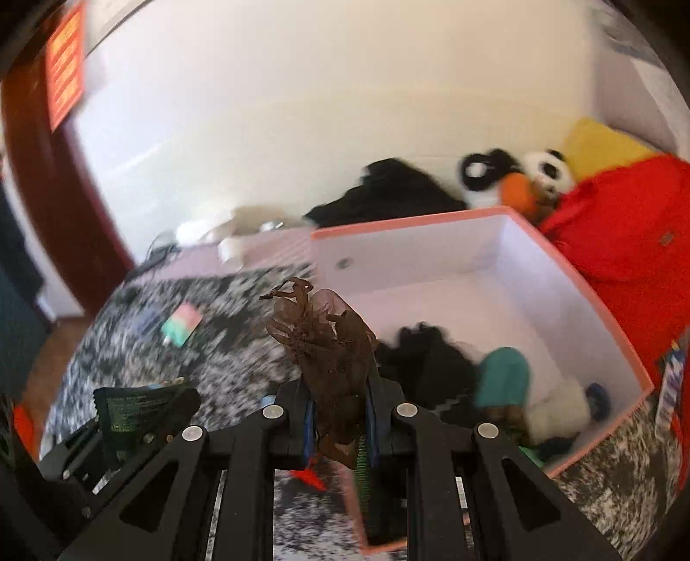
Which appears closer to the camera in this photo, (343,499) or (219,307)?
(343,499)

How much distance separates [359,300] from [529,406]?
29.3 centimetres

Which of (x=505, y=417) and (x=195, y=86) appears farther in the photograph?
(x=195, y=86)

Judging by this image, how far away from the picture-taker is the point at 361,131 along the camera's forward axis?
21.38 inches

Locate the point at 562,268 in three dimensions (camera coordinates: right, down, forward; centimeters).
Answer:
(28.1, -2.0, 25.9)

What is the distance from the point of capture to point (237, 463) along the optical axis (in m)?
0.052

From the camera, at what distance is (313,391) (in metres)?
0.092

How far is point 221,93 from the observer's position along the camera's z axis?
0.476 meters

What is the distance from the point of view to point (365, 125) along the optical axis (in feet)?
1.750

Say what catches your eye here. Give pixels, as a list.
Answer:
- pink box (576, 276)
- brown mesh pouch (328, 359)

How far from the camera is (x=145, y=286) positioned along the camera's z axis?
553 mm

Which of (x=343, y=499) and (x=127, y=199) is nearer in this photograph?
(x=343, y=499)

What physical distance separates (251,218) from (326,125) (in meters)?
0.332

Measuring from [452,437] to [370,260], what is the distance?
0.316 m

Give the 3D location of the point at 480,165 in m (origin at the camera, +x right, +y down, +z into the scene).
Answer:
(0.272, -0.234, 0.452)

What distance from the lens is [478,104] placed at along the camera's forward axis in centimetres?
46.2

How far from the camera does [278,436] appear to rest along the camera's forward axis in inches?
2.71

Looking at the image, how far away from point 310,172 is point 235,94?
28.3 cm
